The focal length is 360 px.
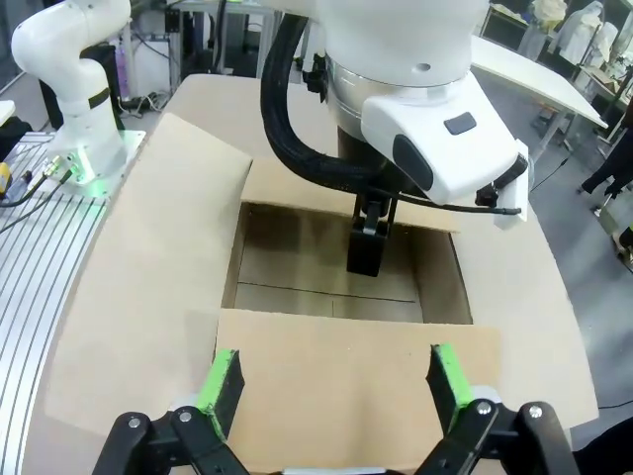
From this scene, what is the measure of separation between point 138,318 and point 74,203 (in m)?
0.553

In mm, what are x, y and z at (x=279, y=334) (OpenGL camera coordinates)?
(-27, -64, -252)

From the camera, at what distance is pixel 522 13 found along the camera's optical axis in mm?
3457

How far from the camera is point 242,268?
45.0 centimetres

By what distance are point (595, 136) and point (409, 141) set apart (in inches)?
182.10

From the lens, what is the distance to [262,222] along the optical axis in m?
0.500

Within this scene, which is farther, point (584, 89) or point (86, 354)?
point (584, 89)

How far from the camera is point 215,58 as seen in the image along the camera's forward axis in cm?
173.8

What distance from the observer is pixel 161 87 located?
1.979 meters

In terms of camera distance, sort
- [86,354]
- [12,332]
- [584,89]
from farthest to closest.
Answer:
[584,89]
[12,332]
[86,354]

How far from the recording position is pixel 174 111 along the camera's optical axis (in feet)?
2.106

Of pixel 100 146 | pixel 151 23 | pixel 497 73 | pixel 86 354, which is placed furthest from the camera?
pixel 151 23

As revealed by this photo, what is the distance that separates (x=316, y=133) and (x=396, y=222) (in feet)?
1.237

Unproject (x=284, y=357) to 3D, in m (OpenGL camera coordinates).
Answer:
(-0.023, -0.080, -0.247)

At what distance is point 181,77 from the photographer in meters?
1.865

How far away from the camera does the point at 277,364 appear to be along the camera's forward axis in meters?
0.245

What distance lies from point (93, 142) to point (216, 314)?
547 mm

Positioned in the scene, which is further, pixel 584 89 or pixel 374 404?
pixel 584 89

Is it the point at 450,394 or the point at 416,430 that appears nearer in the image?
the point at 450,394

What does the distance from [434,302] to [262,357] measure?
263 mm

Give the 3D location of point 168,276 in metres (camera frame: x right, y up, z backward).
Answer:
(-0.123, -0.025, -0.279)

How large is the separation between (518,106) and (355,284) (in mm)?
3808

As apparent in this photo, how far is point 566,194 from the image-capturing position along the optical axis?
2.275 m
